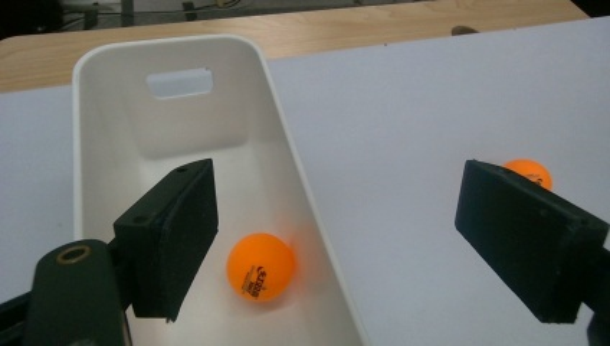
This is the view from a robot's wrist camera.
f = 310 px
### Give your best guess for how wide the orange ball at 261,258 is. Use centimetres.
3.7 cm

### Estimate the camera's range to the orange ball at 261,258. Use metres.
0.181 m

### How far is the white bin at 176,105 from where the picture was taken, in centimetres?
21.4 cm

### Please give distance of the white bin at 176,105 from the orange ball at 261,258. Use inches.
4.7 in

